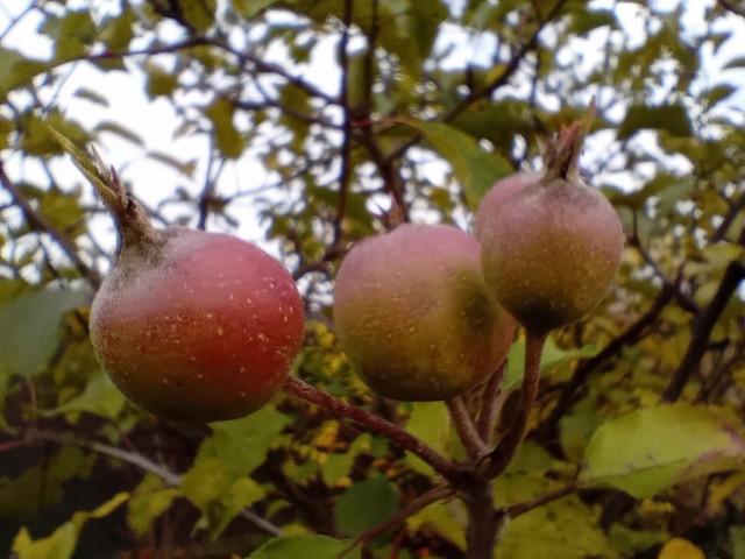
The 3D distance between the fruit stem at pixel column 378, row 427 and the small unripe apple at pixel column 194, row 320 comes to 3.3 cm.
The direct distance between the red apple at pixel column 420, row 313 and point column 526, row 217 works out to 2.0 cm.
Relative to the camera, point column 526, row 217 sits at a depth of 13.7 cm.
Measured from the camera, the fruit cluster is 14.7 cm away.
